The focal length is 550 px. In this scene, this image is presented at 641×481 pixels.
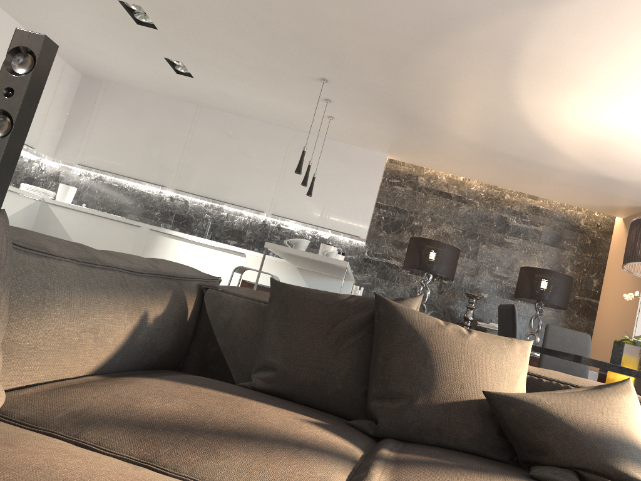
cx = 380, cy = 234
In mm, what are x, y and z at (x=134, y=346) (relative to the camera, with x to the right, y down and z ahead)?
(-616, 279, 1377)

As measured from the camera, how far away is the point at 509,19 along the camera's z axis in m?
3.14

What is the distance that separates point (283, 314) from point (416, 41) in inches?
103

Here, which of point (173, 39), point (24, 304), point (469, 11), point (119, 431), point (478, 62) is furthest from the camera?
point (173, 39)

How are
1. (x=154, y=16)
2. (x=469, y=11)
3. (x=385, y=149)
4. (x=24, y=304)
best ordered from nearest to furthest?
(x=24, y=304), (x=469, y=11), (x=154, y=16), (x=385, y=149)

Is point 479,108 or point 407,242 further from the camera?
point 407,242

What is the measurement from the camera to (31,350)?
1.08 meters

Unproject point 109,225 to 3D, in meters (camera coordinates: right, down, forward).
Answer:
(-2.88, -0.10, 5.83)

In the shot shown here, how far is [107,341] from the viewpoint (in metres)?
1.27

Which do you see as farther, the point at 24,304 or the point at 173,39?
the point at 173,39

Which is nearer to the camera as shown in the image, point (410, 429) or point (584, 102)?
point (410, 429)

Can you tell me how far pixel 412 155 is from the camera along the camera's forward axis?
243 inches

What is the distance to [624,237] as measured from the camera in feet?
20.8

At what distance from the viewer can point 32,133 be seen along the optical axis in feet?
19.1

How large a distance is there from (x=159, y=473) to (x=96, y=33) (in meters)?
5.19

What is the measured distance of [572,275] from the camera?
21.7ft

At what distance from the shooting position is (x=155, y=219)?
6530 mm

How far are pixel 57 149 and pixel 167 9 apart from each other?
10.1 feet

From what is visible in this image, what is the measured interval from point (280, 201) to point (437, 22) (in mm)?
3400

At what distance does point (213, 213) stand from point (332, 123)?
1.90m

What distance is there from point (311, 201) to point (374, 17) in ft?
10.0

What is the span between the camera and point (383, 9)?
11.1ft

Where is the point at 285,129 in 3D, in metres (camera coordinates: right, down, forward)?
(-1.10, -1.22, 6.38)
